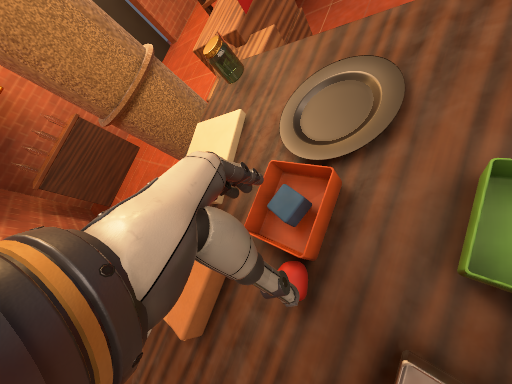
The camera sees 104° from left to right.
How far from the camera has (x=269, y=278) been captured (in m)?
0.134

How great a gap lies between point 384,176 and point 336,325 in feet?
0.829

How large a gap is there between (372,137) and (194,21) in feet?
17.474

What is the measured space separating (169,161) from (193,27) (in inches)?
128.56

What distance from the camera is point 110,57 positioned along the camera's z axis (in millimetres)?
844

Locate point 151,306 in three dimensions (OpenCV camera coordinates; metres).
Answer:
(-0.035, 0.038, 0.067)

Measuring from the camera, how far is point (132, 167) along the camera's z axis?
10.874 feet

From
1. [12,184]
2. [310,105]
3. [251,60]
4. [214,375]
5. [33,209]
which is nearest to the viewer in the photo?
[214,375]

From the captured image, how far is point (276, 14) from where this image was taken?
1.240 meters

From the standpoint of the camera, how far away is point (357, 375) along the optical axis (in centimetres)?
27.6

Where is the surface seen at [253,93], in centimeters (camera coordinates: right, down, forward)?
(-0.8, -32.0, 65.2)

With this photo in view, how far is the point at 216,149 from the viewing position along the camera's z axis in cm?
61.1

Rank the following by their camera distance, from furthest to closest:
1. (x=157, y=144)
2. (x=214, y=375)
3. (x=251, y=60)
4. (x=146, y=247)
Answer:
(x=157, y=144), (x=251, y=60), (x=214, y=375), (x=146, y=247)

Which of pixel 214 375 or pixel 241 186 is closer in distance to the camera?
pixel 241 186

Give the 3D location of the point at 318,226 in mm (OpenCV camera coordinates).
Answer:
(104, 57, 333)

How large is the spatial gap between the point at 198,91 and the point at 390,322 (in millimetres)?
3166

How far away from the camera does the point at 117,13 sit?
150.52 inches

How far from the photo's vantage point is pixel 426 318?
256 millimetres

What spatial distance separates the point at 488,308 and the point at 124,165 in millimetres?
3962

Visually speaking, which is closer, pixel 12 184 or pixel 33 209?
pixel 33 209

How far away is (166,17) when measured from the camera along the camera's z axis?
4.167 metres

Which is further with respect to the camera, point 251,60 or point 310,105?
point 251,60

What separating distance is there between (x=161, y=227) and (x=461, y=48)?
1.749 ft
